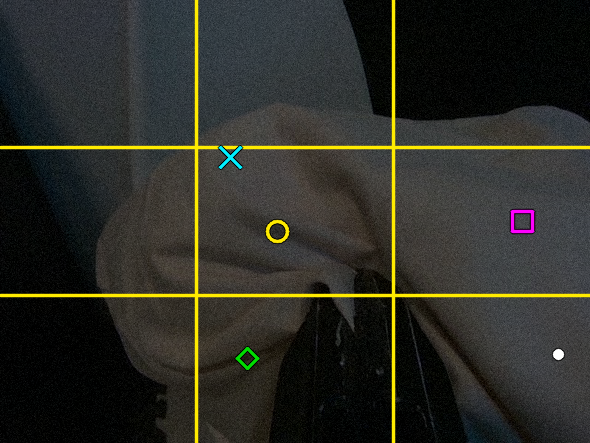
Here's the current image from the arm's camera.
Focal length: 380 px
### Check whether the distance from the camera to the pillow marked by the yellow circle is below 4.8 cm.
Nope

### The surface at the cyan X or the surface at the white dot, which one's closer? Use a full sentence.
In the comparison between the surface at the white dot and the surface at the cyan X, the closer to the camera is the surface at the white dot.

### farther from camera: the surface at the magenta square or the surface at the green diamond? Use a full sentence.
Out of the surface at the magenta square and the surface at the green diamond, the one further from the camera is the surface at the green diamond.

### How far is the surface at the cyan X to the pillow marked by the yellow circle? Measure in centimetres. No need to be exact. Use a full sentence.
The distance from the surface at the cyan X to the pillow marked by the yellow circle is 4 cm.

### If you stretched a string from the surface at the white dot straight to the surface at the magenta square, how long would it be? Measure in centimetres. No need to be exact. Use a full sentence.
A straight line from the surface at the white dot to the surface at the magenta square would be 3 cm long.

